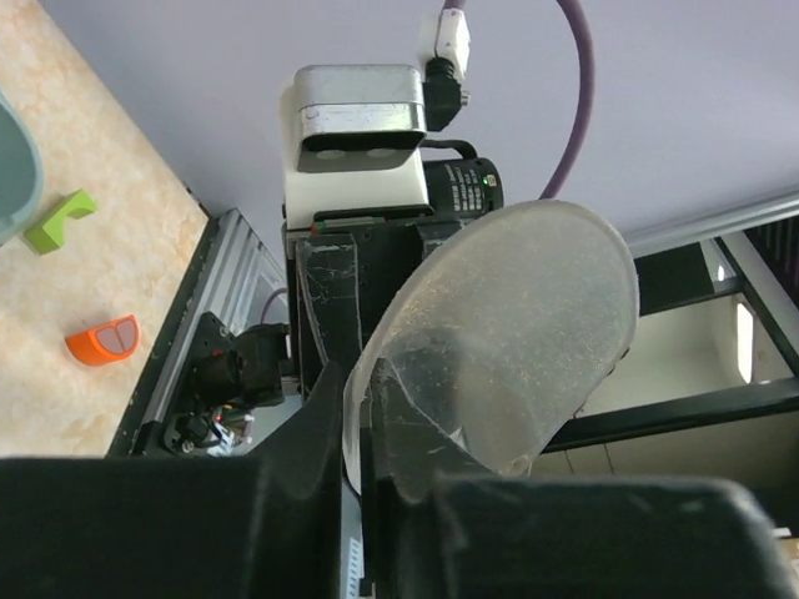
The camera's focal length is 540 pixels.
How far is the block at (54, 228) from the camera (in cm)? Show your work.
Physical size ≈ 7.8 cm
Endpoints: (32, 247), (91, 198)
Size in pixels = √((91 − 32)² + (247 − 198)²) = 77 px
Distance from the camera = focal length × physical size ÷ size in pixels = 540 × 7.8 ÷ 77 = 54.7 cm
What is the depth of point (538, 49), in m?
0.651
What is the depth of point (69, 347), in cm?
51.2
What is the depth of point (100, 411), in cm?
52.8
